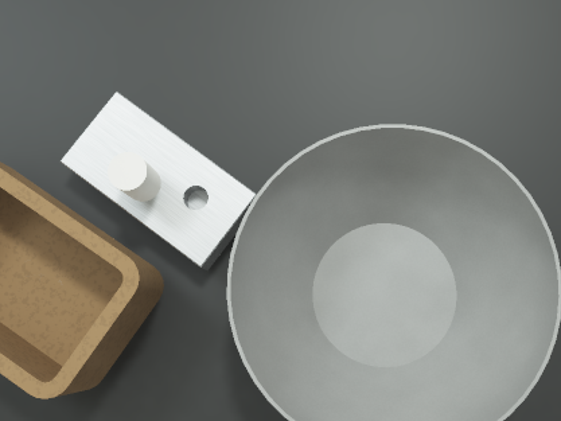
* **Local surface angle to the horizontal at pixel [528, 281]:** 62 degrees
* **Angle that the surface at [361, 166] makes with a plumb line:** 31 degrees
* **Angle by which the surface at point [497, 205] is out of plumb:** 28 degrees
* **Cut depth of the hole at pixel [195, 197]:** 10 mm
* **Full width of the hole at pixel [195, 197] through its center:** 11 mm
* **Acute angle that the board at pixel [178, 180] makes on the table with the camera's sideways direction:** 37 degrees
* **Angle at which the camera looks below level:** 79 degrees
